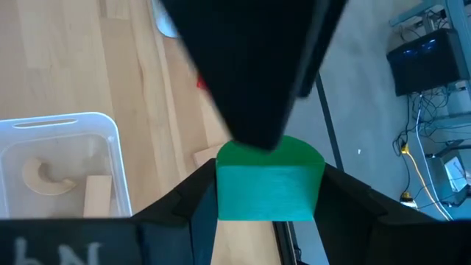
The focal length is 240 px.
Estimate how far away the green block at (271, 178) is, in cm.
8.7
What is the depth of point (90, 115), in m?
0.279
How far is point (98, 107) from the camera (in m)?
0.349
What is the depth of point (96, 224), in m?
0.034
